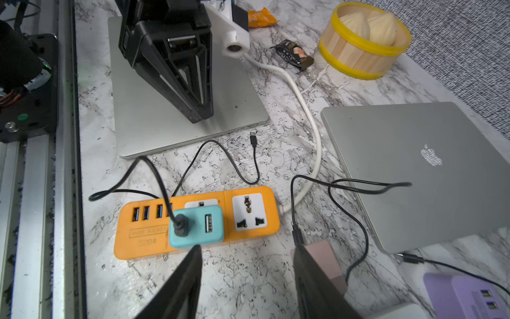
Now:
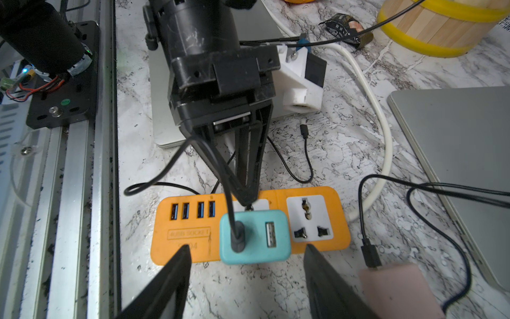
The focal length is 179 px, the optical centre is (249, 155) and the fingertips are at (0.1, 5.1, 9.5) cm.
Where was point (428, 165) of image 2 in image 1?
[345, 165]
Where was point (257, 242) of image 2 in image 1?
[198, 229]
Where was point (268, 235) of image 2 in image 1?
[207, 224]
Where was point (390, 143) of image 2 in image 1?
[320, 149]
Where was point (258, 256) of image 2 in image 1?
[198, 240]
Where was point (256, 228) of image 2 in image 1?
[197, 219]
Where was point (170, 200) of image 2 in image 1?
[132, 205]
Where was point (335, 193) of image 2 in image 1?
[271, 191]
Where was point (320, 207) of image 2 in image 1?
[259, 202]
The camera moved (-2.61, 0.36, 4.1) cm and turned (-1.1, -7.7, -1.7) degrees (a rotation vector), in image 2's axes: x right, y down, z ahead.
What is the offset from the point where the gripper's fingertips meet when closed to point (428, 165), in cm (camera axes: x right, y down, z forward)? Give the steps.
In image 1: (345, 165)
Lens distortion: small
Without the rotation = (345, 165) rotated by (1.1, 7.7, 1.7) degrees = (378, 166)
Parallax in x = 378 - 428 = -50 px
Pixels from centre = 378 - 249 = 129 px
Depth = (focal length × move right - pixels from centre × move ahead) / parallax = (179 × (-2.61) - 129 × 4.1) / (-50) = (-467.19 - 528.9) / (-50) = -996.09 / (-50) = 19.9 cm
Right of the camera = (x - centre x) × depth / focal length = (428 - 249) × 19.9 / 179 = 19.9 cm
Down from the camera = (y - centre y) × depth / focal length = (165 - 155) × 19.9 / 179 = 1.1 cm
Offset = (right, down, depth) - fingertips = (19.9, 1.1, 19.9) - (0.1, 5.1, 9.5) = (19.8, -4.0, 10.4) cm
Between the fingers? no
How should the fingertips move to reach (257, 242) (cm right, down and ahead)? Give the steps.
In image 1: (198, 229)
Lens distortion: small
Without the rotation = (198, 229) rotated by (1.1, 7.7, 1.7) degrees = (221, 222)
Parallax in x = 221 - 257 = -36 px
Pixels from centre = 221 - 249 = -28 px
Depth = (focal length × move right - pixels from centre × move ahead) / parallax = (179 × (-2.61) - (-28) × 4.1) / (-36) = (-467.19 - (-114.8)) / (-36) = -352.39 / (-36) = 9.8 cm
Right of the camera ≈ 0.4 cm
Down from the camera ≈ 4.4 cm
Offset = (right, down, depth) - fingertips = (0.4, 4.4, 9.8) - (0.1, 5.1, 9.5) = (0.3, -0.7, 0.3) cm
Between the fingers? maybe
